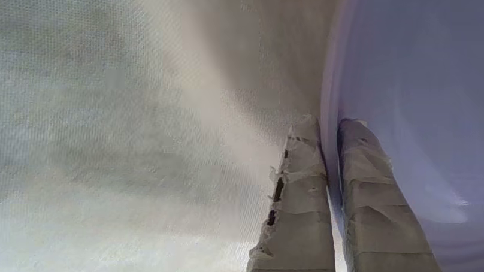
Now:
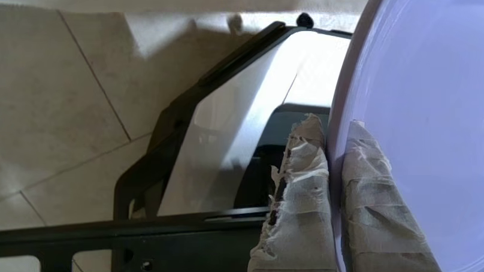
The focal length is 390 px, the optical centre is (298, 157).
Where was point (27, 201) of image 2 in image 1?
out of view
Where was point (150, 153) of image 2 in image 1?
out of view
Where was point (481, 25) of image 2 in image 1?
out of view
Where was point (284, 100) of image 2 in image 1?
out of view
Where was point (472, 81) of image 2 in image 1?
out of view
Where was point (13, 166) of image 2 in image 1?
out of view
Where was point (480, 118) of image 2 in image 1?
out of view
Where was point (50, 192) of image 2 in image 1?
out of view
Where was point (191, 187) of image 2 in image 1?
out of view
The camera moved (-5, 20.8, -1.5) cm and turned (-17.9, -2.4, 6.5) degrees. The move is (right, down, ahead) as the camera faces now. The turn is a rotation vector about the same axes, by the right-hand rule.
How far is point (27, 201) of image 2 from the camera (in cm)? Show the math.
Same point in image 1: out of view, so can't triangulate
Depth ≈ 59.6 cm
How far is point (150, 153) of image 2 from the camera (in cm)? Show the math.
Same point in image 1: out of view, so can't triangulate
Depth ≈ 44.6 cm
